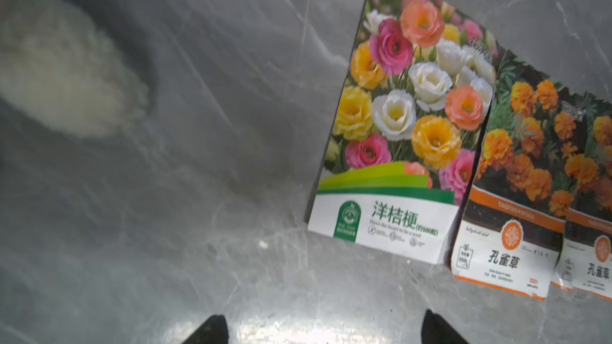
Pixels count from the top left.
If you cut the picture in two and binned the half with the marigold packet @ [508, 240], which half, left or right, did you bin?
right
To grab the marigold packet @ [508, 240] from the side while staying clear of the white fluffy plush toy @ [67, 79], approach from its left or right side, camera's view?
right
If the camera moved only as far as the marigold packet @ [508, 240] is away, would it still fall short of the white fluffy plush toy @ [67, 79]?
no
